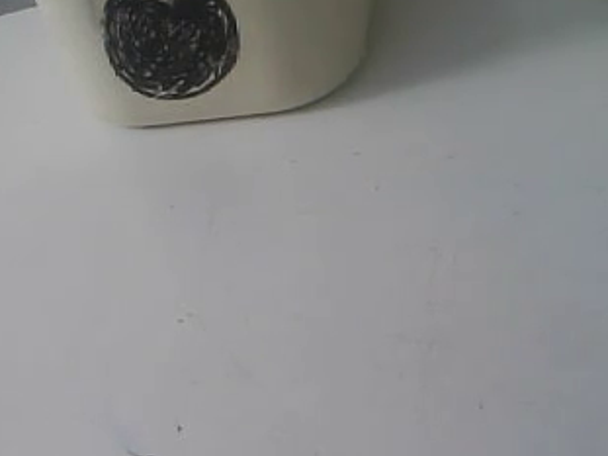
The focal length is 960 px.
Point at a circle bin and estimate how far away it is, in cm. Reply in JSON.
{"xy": [206, 20], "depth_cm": 44.9}
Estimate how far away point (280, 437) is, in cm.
31.9
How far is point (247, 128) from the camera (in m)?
0.485
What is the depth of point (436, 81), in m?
0.475
